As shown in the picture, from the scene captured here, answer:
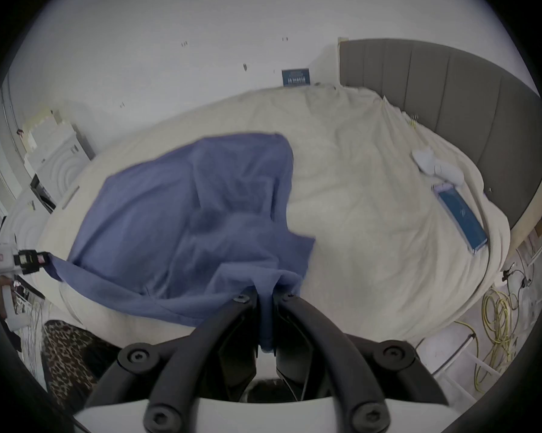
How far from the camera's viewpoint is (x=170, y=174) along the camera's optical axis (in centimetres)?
35.3

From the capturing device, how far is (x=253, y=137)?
1.185ft

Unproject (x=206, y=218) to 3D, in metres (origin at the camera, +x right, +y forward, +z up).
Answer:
(-0.102, 0.260, -0.003)

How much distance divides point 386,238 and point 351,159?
0.567ft

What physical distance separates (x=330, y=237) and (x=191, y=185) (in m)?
0.271

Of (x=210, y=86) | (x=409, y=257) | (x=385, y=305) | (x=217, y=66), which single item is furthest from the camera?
(x=210, y=86)

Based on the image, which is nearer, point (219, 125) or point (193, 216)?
point (193, 216)

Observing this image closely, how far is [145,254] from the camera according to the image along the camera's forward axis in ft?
0.783

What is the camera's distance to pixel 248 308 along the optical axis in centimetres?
7.8

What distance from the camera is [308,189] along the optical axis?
0.273 metres

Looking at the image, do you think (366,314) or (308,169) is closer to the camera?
(366,314)

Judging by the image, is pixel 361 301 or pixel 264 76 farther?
pixel 264 76

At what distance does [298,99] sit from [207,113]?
1.363 feet

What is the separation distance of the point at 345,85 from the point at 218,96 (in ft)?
2.620

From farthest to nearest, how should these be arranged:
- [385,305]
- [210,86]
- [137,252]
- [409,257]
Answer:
1. [210,86]
2. [137,252]
3. [409,257]
4. [385,305]

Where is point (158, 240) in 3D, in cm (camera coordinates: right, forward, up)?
(-19.3, 25.3, -4.3)

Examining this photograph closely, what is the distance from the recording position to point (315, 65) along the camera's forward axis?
79.7 cm

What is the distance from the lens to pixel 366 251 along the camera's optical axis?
0.196 m

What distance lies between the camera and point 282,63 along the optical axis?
790 millimetres

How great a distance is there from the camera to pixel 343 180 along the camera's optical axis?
0.271 m

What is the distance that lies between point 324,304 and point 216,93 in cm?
123.9

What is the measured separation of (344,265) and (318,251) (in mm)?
37

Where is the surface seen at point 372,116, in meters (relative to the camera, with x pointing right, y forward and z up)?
(0.307, 0.396, 0.297)
